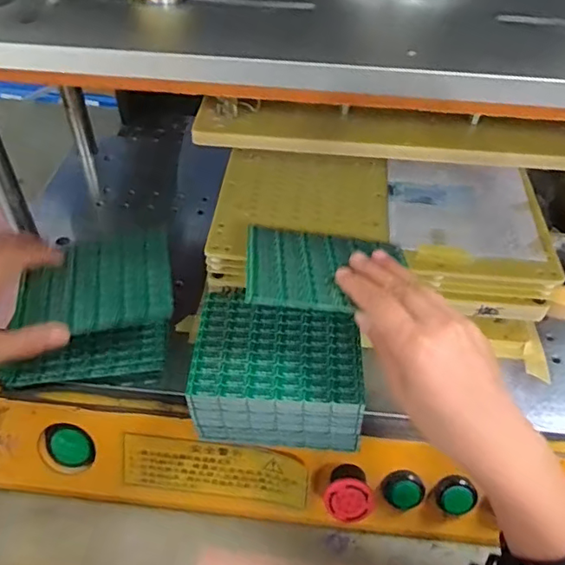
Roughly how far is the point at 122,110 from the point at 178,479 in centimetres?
50.0

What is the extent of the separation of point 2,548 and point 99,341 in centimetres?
18.2

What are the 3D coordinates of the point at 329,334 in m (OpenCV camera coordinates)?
(0.036, 0.040, 0.422)

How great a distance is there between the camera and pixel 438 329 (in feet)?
1.073

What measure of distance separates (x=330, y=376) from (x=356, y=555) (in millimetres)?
169

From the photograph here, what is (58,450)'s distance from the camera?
47.8 cm

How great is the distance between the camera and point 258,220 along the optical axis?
48.1 centimetres

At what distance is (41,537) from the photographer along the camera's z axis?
458mm

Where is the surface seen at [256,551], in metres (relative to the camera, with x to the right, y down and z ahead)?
(-0.022, 0.222, 0.452)

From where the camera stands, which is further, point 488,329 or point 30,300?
point 488,329

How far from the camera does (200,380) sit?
15.39 inches

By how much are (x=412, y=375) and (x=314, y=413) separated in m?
0.098

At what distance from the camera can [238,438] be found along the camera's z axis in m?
0.427

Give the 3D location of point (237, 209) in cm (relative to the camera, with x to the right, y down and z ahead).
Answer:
(-4.0, -6.5, 48.8)

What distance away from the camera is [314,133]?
15.65 inches

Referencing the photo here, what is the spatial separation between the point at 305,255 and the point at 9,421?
0.925 feet

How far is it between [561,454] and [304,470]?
8.14 inches

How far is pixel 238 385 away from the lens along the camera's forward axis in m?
0.390

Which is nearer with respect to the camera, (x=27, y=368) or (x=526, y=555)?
(x=526, y=555)

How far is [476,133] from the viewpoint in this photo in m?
0.389

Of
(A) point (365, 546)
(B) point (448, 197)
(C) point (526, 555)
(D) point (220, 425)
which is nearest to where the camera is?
(C) point (526, 555)

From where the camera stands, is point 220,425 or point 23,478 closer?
point 220,425

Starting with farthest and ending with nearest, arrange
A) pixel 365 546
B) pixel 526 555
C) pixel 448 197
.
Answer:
pixel 448 197 → pixel 365 546 → pixel 526 555
